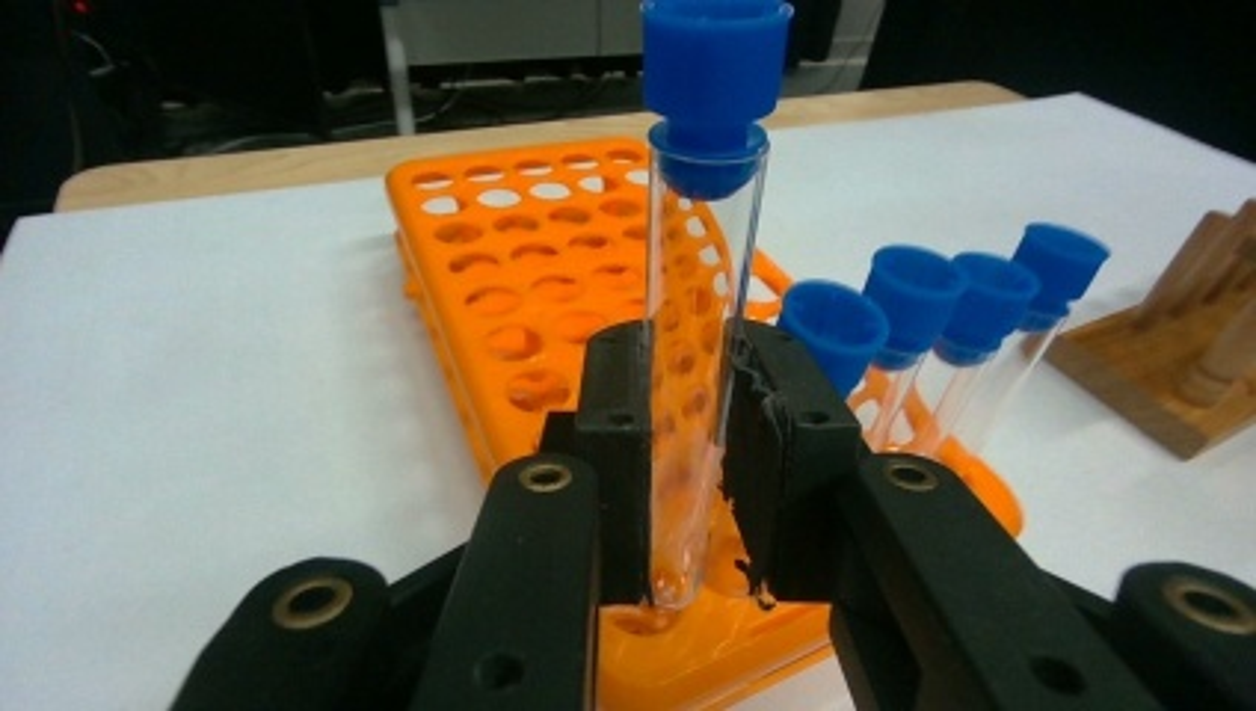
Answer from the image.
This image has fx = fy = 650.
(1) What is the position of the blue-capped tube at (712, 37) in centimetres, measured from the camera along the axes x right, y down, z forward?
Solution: (0.7, -2.8, 5.7)
